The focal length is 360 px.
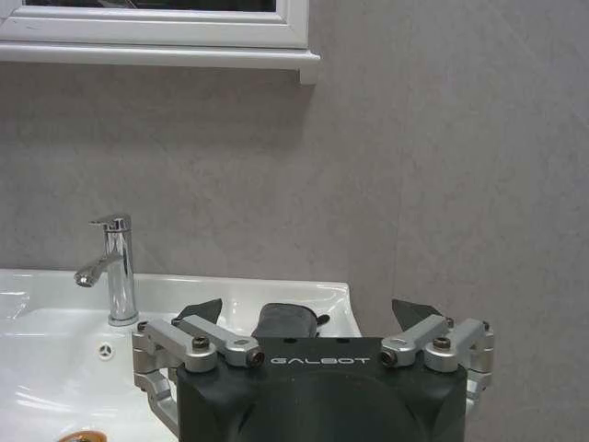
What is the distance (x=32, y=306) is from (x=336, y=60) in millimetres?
716

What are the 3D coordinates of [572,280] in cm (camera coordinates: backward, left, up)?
(-67.5, -53.7, -10.7)

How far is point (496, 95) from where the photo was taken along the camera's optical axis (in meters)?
0.64

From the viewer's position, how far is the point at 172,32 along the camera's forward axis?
532 millimetres

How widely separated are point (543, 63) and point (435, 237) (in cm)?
35.7

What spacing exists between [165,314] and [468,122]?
2.172 feet

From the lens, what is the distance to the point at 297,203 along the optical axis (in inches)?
26.55

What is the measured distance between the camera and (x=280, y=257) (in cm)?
68.9

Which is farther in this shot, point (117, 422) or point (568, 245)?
point (568, 245)

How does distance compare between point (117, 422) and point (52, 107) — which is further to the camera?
point (52, 107)

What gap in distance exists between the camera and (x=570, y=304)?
0.68 metres

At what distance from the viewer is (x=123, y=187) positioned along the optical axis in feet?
2.23

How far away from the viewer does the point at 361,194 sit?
0.67m

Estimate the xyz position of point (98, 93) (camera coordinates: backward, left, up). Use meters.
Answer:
(-0.658, 0.353, 0.241)

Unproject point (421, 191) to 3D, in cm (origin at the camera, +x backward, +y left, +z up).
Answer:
(-66.6, -24.3, 6.1)

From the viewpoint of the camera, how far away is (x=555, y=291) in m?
0.68

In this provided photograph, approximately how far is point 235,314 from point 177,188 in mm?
259

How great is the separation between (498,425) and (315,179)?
0.62 meters

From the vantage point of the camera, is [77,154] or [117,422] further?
[77,154]

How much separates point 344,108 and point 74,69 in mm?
502

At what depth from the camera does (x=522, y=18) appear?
2.032ft
